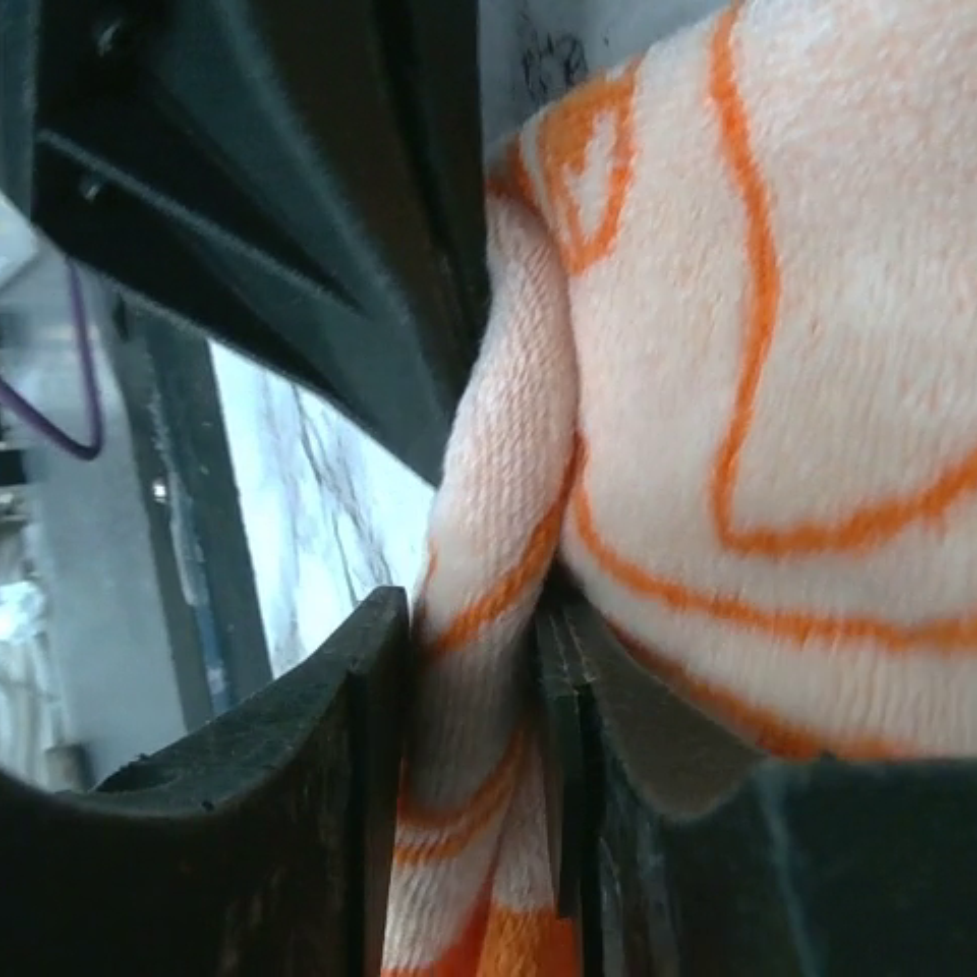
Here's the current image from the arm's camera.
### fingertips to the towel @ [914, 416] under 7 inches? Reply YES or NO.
YES

